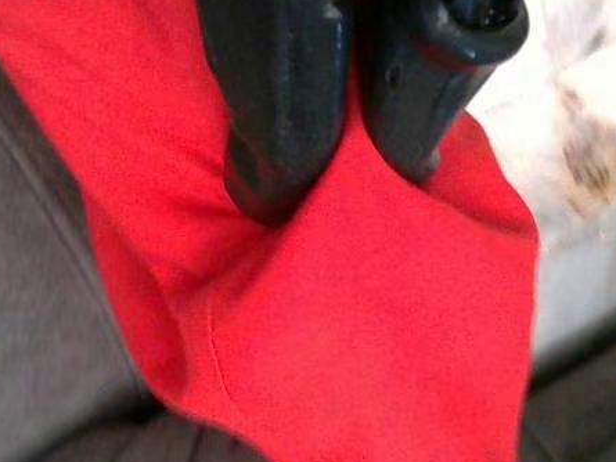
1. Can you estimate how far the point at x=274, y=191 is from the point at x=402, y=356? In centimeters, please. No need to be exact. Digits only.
4
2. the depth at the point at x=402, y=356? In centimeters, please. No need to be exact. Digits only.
10
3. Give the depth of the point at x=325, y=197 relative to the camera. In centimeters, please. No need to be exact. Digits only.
8
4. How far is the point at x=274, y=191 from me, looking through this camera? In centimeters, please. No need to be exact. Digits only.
8
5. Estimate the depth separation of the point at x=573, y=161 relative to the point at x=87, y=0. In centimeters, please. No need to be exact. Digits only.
70
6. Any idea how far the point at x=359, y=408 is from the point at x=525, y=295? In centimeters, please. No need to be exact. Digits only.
4
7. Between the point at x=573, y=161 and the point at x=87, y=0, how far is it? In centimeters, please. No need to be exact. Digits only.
82
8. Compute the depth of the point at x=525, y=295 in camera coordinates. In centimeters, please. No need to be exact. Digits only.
11
